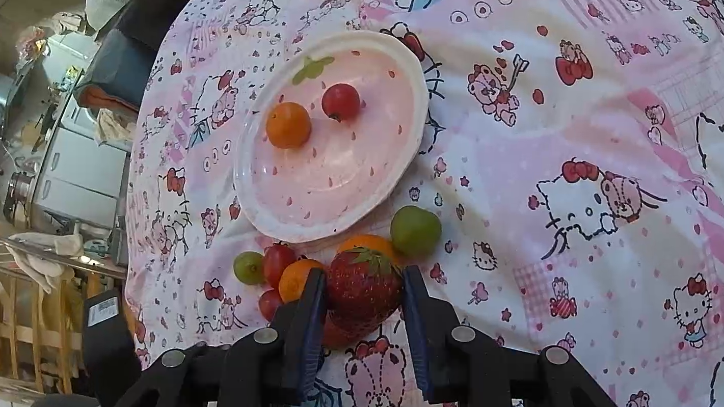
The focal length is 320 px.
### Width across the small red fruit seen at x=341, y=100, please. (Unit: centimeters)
3.3

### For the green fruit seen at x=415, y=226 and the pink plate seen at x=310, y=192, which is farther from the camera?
pink plate

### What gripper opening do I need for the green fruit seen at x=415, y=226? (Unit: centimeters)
3.0

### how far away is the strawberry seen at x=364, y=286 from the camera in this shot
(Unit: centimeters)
10.5

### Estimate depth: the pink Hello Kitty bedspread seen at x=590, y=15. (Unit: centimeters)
14.9

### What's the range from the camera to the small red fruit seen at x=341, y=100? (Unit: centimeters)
25.1

